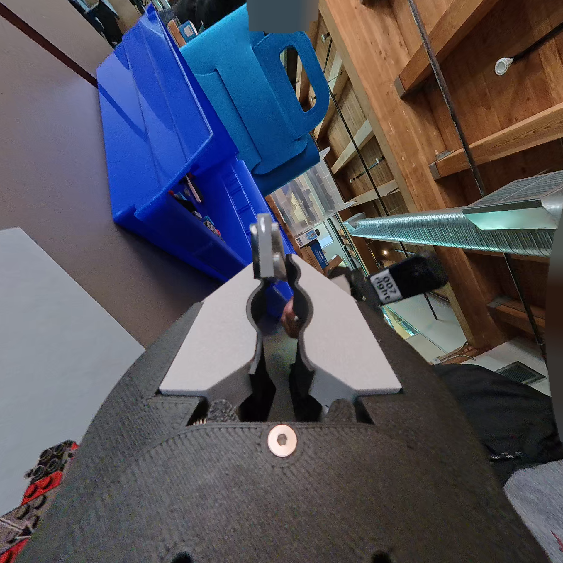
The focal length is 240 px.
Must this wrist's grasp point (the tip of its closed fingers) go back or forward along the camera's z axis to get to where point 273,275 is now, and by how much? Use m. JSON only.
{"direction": "back", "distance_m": 0.062}

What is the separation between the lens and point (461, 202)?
3496 mm

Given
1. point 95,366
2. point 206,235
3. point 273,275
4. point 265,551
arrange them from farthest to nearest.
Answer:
point 206,235
point 95,366
point 273,275
point 265,551

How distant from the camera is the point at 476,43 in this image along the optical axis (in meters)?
2.33

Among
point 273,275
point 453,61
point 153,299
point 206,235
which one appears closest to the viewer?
point 273,275

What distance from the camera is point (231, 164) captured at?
44.4 cm

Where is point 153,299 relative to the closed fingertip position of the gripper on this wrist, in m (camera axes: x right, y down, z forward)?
(-0.098, 0.030, 0.028)

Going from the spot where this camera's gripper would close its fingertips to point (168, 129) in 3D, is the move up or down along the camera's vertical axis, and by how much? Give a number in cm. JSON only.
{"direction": "up", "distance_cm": 10.0}

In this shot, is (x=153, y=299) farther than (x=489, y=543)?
Yes

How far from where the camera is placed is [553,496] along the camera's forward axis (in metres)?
0.23

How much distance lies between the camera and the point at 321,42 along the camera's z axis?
15.900ft

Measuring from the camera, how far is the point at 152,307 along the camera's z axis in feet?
0.57

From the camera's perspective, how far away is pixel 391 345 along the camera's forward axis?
0.08m

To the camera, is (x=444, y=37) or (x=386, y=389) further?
(x=444, y=37)

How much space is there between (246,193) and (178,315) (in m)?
0.28

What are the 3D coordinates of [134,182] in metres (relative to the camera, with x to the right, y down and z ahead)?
(-0.114, -0.077, 0.182)

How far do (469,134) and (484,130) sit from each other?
0.690 ft

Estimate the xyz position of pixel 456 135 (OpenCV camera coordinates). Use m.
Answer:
(2.309, -1.931, 3.114)

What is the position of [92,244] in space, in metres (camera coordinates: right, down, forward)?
(-0.122, -0.024, 0.153)

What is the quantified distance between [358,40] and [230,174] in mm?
4141

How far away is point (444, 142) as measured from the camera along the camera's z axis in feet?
11.00

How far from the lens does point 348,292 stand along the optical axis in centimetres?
26.7

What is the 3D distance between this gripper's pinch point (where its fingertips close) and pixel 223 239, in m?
0.26

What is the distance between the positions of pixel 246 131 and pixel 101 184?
405mm

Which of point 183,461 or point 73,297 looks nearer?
point 183,461

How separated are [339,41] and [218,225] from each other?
14.242 ft

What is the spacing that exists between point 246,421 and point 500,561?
0.19 meters
